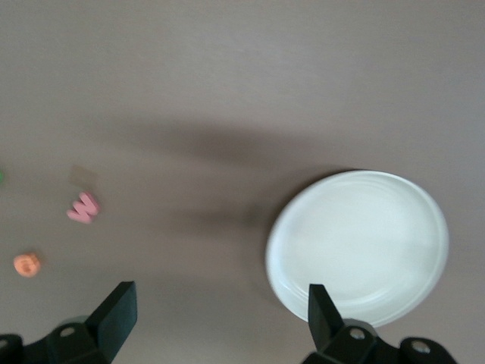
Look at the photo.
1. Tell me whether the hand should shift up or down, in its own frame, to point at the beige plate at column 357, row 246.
It's down.
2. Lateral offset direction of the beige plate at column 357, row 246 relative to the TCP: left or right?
For the beige plate at column 357, row 246, it's right.
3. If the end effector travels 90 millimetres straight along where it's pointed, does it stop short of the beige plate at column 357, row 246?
yes
